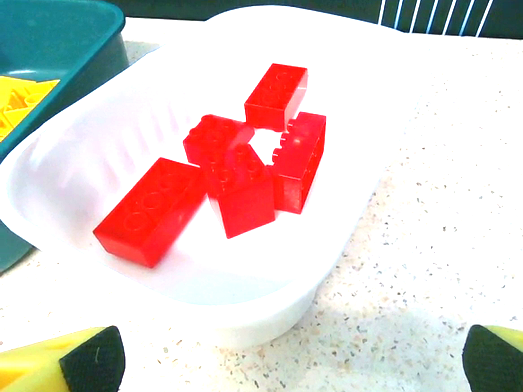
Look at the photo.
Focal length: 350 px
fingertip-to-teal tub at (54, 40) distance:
35 cm
